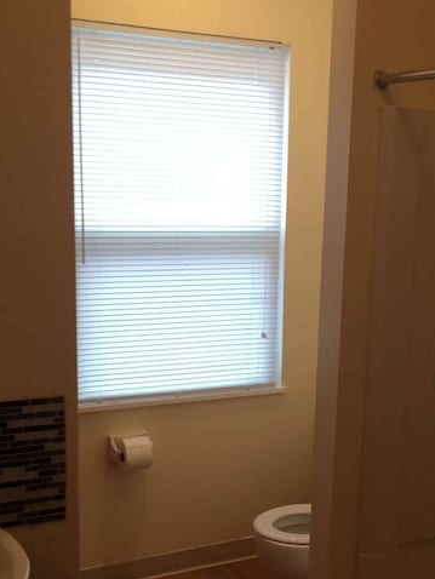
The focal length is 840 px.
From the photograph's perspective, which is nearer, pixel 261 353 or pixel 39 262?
pixel 39 262

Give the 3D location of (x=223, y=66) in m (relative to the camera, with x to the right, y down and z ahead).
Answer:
(0.03, -0.90, 3.47)

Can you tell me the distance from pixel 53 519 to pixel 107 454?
1.26 m

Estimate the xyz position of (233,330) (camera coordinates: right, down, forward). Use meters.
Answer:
(0.07, 0.18, 3.63)

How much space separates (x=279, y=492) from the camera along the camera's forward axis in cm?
377

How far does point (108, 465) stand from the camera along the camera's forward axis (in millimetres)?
3374

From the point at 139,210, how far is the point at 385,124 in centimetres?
131

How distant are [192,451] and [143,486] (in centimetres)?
25

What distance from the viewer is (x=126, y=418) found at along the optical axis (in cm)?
341

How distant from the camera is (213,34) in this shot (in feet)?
11.2

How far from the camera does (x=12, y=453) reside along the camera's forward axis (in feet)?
6.74

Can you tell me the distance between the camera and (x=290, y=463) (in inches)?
149

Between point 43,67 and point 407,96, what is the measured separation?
1.01m

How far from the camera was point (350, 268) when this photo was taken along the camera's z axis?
7.77 feet

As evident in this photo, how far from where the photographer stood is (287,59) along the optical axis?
3574 mm

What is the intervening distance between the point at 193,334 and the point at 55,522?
1.51m

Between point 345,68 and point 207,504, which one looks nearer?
point 345,68

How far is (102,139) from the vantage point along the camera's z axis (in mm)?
3300

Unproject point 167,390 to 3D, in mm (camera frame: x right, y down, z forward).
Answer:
(-208, 424, 3508)

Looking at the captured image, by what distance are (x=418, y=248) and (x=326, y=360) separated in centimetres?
42

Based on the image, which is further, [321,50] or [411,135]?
[321,50]
